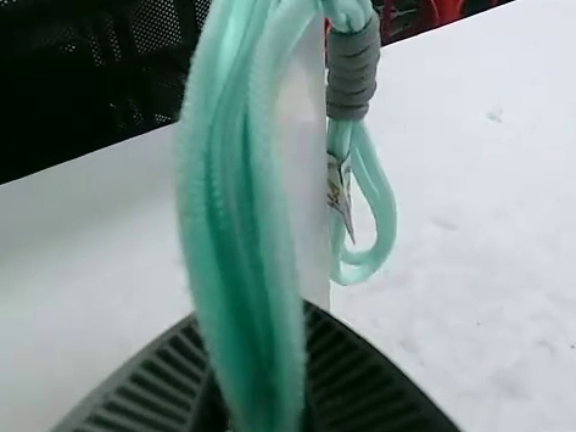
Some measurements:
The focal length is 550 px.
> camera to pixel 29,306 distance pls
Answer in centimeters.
36.3 cm
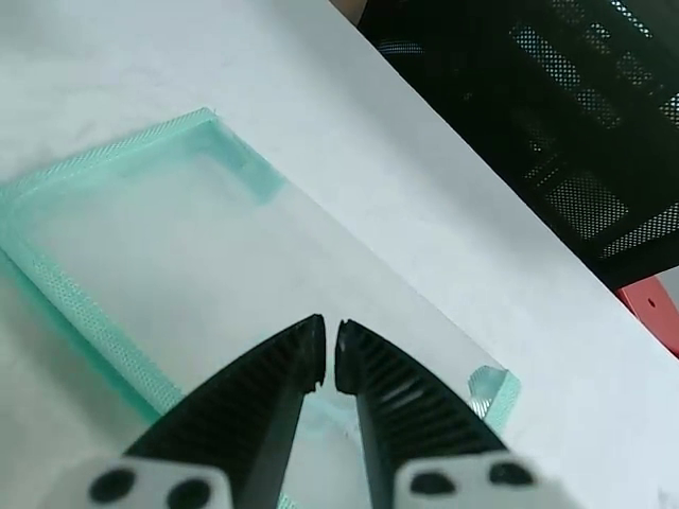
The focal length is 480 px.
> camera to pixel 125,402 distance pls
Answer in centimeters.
17.4 cm
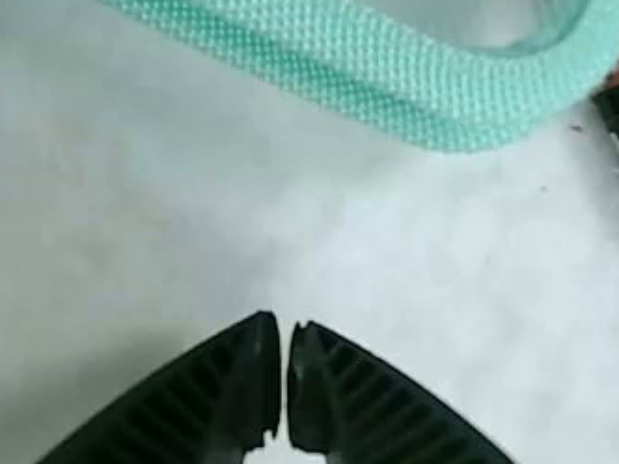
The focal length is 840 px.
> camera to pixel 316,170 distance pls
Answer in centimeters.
14.5 cm
